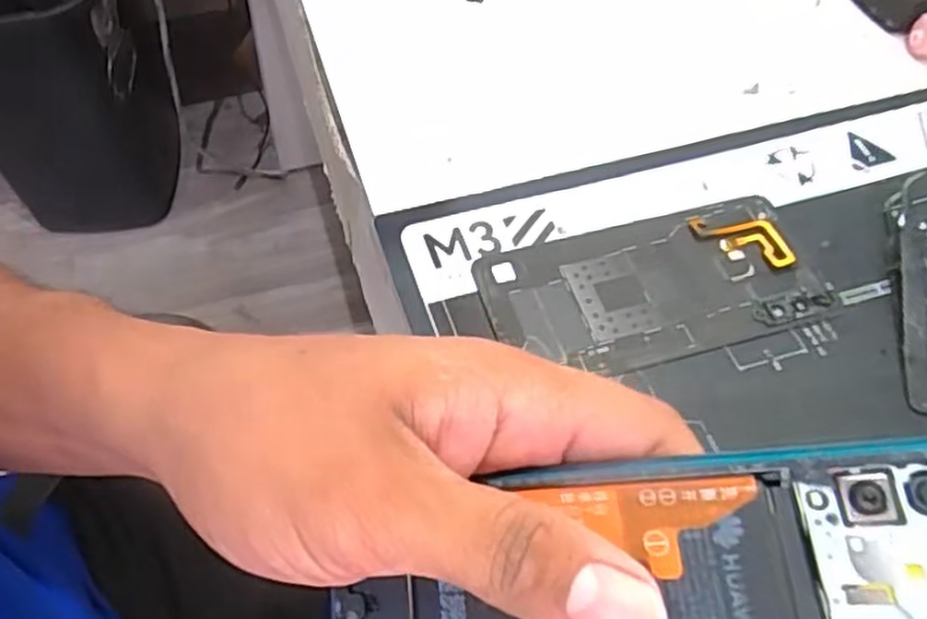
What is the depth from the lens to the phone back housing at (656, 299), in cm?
33.0
